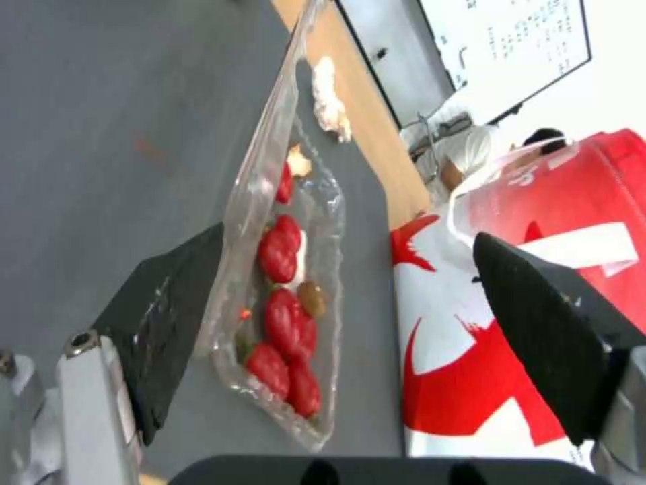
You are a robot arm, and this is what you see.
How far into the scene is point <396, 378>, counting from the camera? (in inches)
15.1 in
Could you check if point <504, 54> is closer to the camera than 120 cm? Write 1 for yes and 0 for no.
0
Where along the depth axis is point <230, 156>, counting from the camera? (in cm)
25.6 cm
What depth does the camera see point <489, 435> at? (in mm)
296 mm
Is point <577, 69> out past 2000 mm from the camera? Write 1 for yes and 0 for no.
1
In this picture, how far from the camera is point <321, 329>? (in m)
0.261 m
